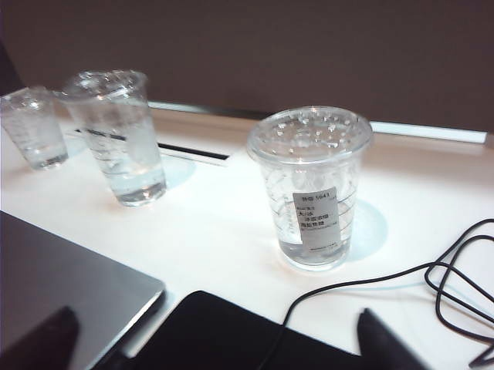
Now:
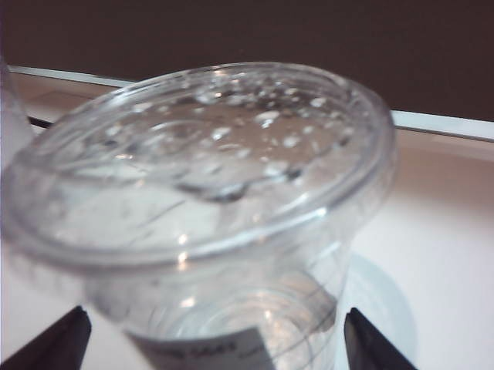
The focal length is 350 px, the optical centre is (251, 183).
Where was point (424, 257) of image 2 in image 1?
[391, 199]
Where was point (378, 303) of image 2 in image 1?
[369, 219]
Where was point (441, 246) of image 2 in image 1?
[400, 193]
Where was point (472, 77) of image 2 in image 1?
[417, 103]
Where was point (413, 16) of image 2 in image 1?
[381, 68]
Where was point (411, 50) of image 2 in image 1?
[381, 87]
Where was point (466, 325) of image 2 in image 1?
[411, 224]
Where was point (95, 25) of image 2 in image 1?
[153, 64]
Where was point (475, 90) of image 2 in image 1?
[418, 110]
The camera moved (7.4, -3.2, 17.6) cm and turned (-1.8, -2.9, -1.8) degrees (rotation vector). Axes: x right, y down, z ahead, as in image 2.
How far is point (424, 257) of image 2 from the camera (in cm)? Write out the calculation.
Same point in image 1: (391, 199)
Lens distortion: small
With the camera's turn undone = (391, 199) rotated by (1.8, 2.9, 1.8) degrees = (411, 193)
Shift in y = 193 − 257 = -64 px
Pixels from centre = 193 − 183 = 10 px
Depth = (focal length × move down − pixels from centre × move ahead) ÷ shift = (350 × (-3.2) − 10 × 17.6) ÷ (-64) = (-1120 − 176) ÷ (-64) = -1296 ÷ (-64) = 20.2 cm
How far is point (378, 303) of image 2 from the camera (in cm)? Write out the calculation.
Same point in image 1: (369, 219)
Lens distortion: small
With the camera's turn undone = (369, 219) rotated by (1.8, 2.9, 1.8) degrees = (388, 213)
Shift in y = 213 − 303 = -90 px
Pixels from centre = 213 − 183 = 30 px
Depth = (focal length × move down − pixels from centre × move ahead) ÷ shift = (350 × (-3.2) − 30 × 17.6) ÷ (-90) = (-1120 − 528) ÷ (-90) = -1648 ÷ (-90) = 18.3 cm
